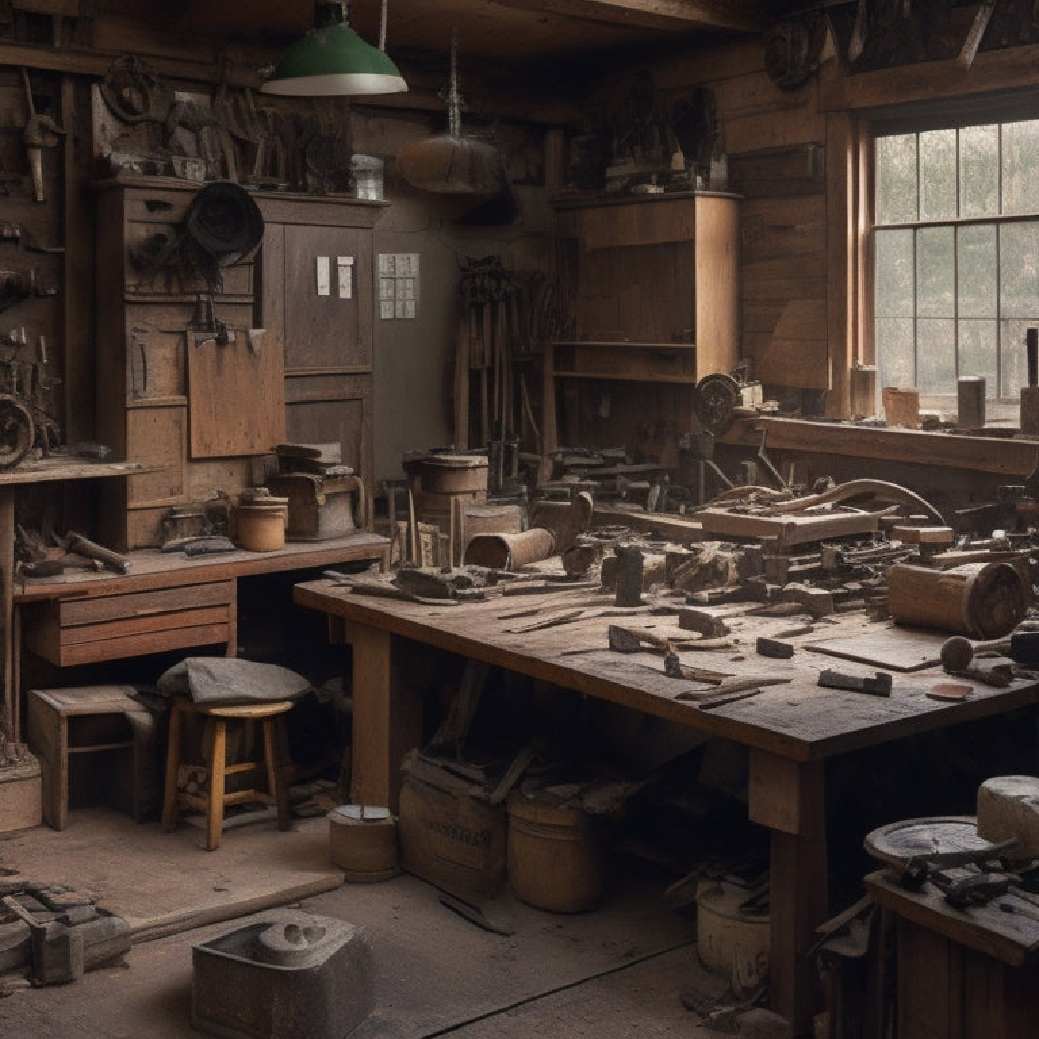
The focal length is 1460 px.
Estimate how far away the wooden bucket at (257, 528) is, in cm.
628.9
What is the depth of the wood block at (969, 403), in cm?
607.8
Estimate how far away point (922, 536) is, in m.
5.004
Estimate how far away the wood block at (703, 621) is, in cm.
468.4
